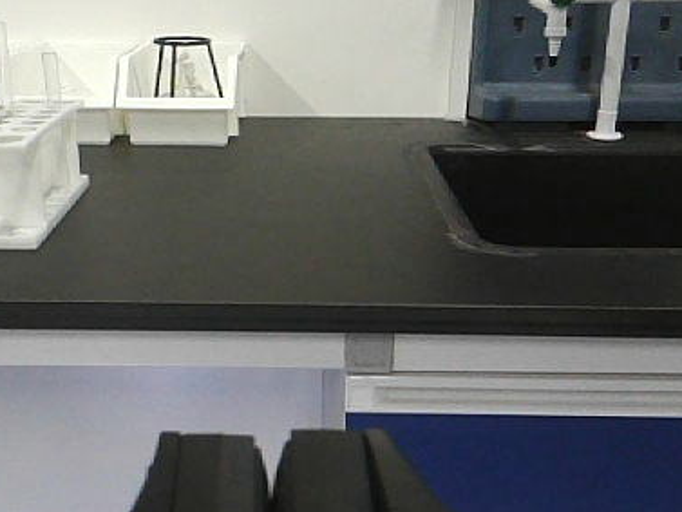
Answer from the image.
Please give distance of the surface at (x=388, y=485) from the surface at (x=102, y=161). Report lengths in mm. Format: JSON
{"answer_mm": 1038}
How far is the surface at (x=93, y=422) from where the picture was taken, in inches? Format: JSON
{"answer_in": 45.6}
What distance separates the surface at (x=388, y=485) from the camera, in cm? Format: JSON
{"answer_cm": 10.3}
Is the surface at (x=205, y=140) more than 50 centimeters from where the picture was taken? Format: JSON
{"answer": true}
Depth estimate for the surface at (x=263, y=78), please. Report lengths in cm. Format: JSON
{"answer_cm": 137.5}
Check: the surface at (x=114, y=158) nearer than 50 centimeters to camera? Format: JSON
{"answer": false}
